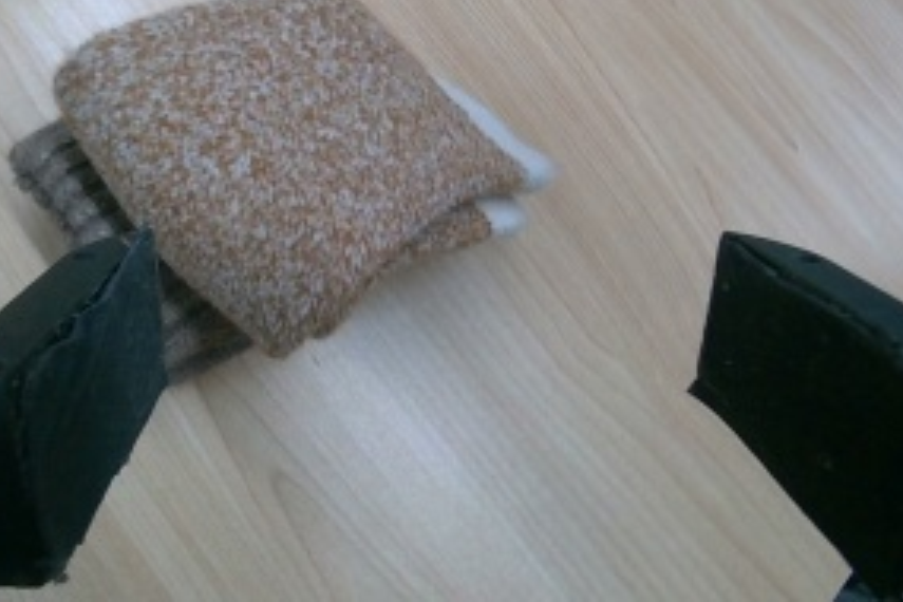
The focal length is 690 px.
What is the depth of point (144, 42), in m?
0.174
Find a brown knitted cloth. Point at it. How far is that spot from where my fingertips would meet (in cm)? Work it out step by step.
Where the fingertips would meet: pixel (426, 274), depth ~ 11.2 cm
Brown knitted cloth: pixel (283, 147), depth ~ 18.0 cm
Forward = object depth - fingertip depth = 18.0 - 11.2 = 6.8 cm
Right of the fingertips ~ -3.2 cm
Down from the fingertips ~ -2.8 cm
Total distance = sqrt(forward**2 + right**2 + down**2) = sqrt(6.8**2 + (-3.2)**2 + (-2.8)**2) = 8.0 cm
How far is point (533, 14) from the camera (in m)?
0.309
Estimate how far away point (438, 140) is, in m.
0.201
